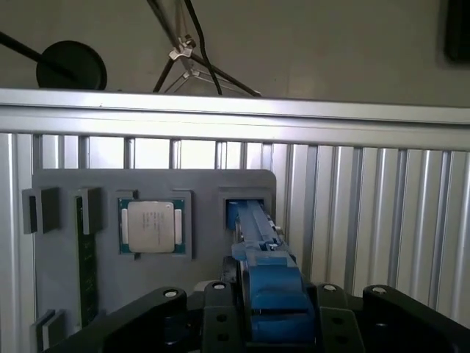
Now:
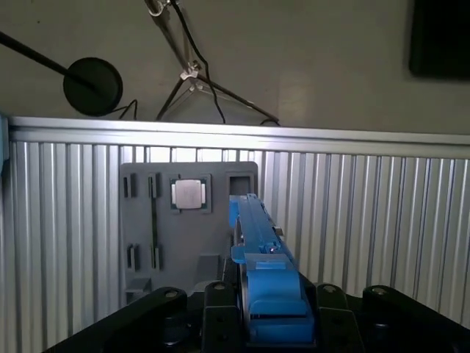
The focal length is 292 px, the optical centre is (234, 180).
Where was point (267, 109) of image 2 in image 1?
hidden
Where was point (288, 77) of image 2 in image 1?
[300, 64]
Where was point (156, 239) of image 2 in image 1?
[94, 303]
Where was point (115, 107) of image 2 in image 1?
hidden
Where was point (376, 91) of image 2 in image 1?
[405, 81]
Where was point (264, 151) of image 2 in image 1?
[286, 149]
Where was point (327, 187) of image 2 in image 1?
[395, 212]
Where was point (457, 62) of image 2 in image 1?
out of view
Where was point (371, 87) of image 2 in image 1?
[399, 77]
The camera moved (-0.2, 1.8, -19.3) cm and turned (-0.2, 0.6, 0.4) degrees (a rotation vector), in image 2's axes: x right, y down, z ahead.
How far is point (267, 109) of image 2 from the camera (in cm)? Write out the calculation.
In image 1: hidden, so can't triangulate
Depth by eye: about 125.3 cm
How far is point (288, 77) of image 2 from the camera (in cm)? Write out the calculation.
In image 1: (300, 64)
Lens distortion: small
Without the rotation = (300, 64) rotated by (0.2, -0.6, -0.4) degrees = (296, 63)
Shift in y = 63 - 77 = -14 px
Pixels from centre = 63 - 180 = -117 px
Depth = (focal length * move down - pixels from centre * move ahead) / shift = (292 * 1.8 - (-117) * (-19.3)) / (-14) = (525.6 - 2258.1) / (-14) = -1732.5 / (-14) = 123.8 cm
